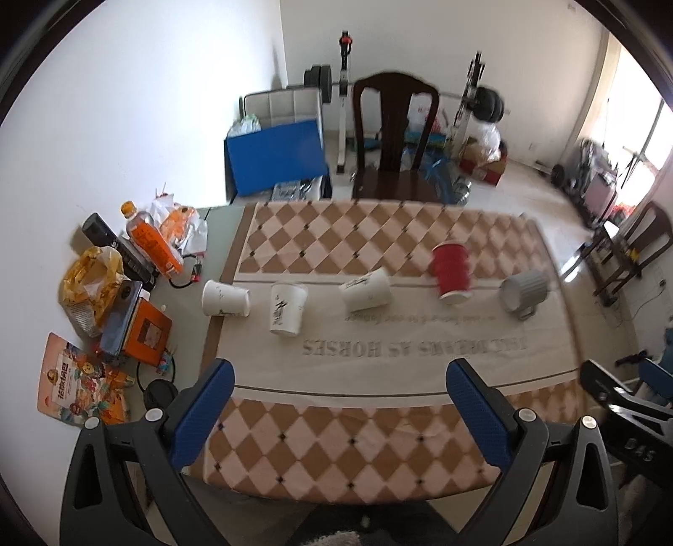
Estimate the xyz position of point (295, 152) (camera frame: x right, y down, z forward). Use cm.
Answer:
(-19.4, -61.3, 107.6)

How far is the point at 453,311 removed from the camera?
0.50 meters

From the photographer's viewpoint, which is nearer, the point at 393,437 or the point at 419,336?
the point at 393,437

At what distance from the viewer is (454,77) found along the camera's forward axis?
4.891 feet

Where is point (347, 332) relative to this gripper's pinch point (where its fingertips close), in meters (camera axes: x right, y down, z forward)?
(0.018, 0.056, 0.358)

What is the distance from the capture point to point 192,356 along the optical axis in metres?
0.46

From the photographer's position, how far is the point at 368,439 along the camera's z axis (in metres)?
0.39

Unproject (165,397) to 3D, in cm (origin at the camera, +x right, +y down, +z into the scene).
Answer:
(-33.9, 22.4, 39.1)

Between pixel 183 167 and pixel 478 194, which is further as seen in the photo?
pixel 478 194

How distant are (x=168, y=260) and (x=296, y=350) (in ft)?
1.20

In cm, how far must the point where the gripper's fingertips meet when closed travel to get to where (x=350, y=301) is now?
34.0

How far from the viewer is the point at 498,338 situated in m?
0.47

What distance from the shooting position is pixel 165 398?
391 mm

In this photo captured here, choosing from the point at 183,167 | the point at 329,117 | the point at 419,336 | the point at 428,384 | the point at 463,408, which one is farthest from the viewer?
the point at 329,117

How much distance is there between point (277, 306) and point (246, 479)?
0.33 metres

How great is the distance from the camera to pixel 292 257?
0.58m

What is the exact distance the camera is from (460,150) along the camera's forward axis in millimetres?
1868

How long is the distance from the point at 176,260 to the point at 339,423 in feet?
1.66

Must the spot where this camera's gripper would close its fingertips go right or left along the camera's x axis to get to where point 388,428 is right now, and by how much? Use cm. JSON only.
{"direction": "right", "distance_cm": 8.7}

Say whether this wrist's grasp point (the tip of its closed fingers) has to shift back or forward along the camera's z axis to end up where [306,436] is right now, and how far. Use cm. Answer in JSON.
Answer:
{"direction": "forward", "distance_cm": 25.9}

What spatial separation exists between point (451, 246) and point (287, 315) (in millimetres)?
347

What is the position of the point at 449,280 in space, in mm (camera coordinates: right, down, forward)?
(219, -8, 477)

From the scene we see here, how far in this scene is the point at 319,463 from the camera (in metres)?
0.36

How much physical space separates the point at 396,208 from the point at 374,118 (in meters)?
1.91

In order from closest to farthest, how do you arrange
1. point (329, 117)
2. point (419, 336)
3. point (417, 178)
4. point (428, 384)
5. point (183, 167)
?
point (428, 384) < point (419, 336) < point (183, 167) < point (417, 178) < point (329, 117)

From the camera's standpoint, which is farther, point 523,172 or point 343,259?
point 523,172

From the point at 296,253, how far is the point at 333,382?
0.979 ft
